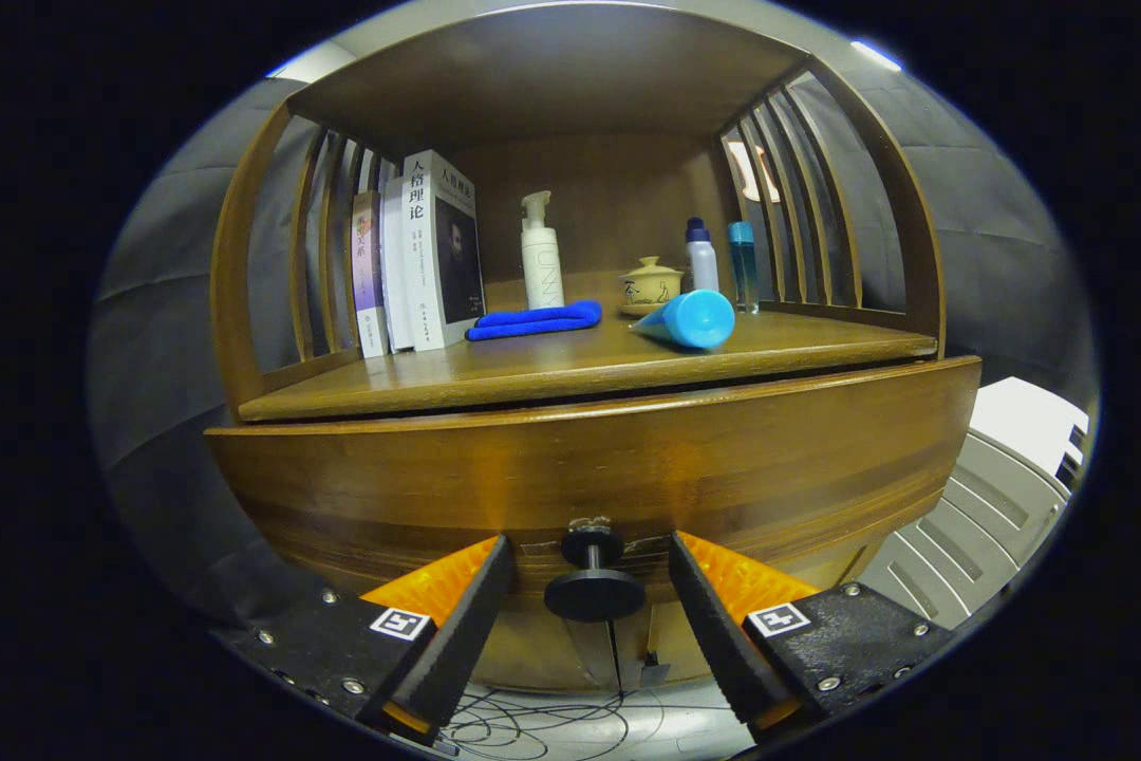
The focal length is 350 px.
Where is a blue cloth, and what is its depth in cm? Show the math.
Pixel: (578, 315)
Edge pixels: (469, 329), (601, 312)
Apparent size = √((601 - 469)² + (329 - 312)²) = 133 px
Real size ≈ 13.8 cm
Distance from the camera = focal length × real size / apparent size = 350 × 13.8 / 133 = 36.3 cm
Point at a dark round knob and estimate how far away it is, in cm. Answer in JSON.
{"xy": [597, 593], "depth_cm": 10.8}
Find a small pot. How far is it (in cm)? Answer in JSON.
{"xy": [653, 281], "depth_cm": 35.8}
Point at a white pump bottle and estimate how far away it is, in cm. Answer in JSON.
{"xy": [536, 236], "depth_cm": 35.6}
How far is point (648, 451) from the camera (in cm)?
13.1
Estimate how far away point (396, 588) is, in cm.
8.6
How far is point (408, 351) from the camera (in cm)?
33.4
